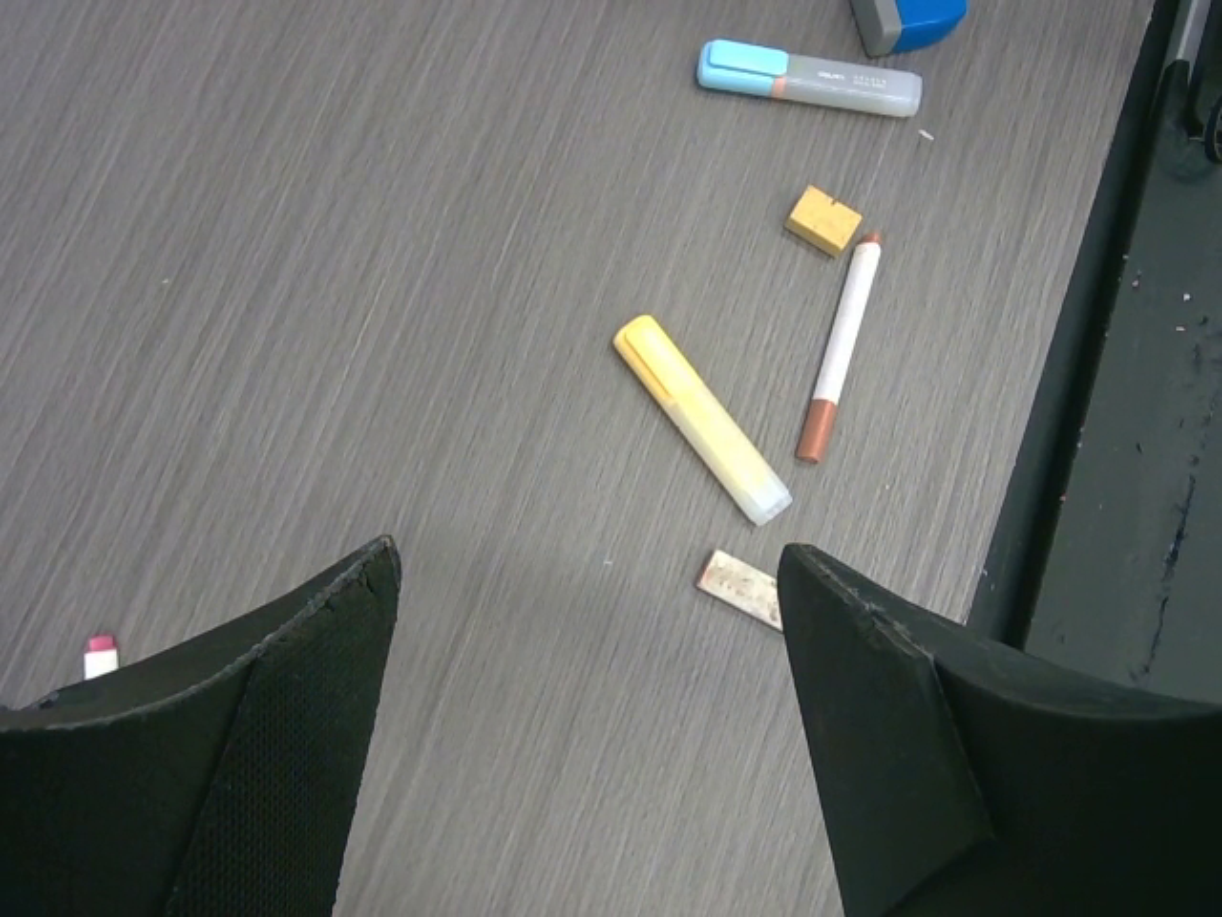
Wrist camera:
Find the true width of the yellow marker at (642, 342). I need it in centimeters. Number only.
2.2
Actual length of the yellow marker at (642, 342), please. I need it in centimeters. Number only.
11.5
